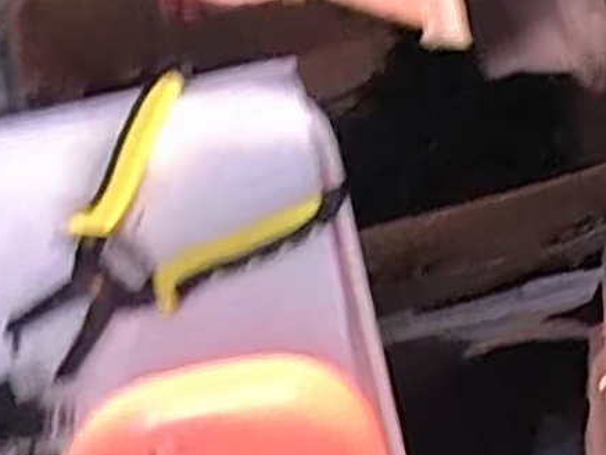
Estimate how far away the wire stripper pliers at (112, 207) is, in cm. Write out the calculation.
Edges: (188, 86), (11, 347)
True span across the line of sight ≈ 15.4 cm
Span in the image = √((188 − 11)² + (347 − 86)²) = 315 px
Focal length ≈ 950 px
Distance from the camera = focal length × true span / span in the image = 950 × 15.4 / 315 = 46.4 cm
